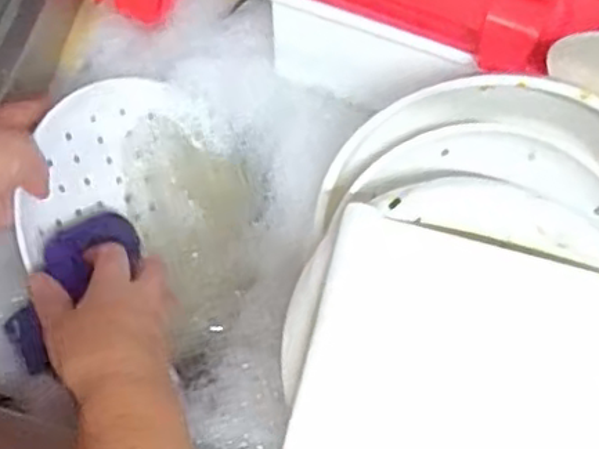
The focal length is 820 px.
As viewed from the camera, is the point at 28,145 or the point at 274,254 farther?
the point at 274,254

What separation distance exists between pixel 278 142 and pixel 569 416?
0.27 meters

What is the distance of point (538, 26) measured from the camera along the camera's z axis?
0.54 m

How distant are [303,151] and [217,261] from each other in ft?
0.34

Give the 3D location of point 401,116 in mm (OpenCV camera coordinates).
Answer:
(68, -72, 553)

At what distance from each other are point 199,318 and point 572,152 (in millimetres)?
273

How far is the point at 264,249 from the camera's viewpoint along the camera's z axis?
589 millimetres

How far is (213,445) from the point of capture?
50.8cm

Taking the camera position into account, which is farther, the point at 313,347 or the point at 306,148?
the point at 306,148

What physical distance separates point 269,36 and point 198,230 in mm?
158

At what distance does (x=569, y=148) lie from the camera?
0.55 meters

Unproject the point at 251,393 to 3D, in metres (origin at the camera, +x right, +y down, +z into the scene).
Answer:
(-0.031, 0.107, 0.521)

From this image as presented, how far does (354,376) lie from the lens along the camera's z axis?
48.1cm

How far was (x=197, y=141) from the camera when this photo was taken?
0.62 meters

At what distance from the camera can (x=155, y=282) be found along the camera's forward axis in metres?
0.54

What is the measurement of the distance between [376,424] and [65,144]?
0.29 m

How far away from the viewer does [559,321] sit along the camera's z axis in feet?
1.70

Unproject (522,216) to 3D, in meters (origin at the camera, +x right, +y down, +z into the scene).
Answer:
(0.143, -0.005, 0.538)

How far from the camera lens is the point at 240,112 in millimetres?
620

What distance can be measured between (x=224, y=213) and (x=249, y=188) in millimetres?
26

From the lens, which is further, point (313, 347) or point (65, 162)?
point (65, 162)
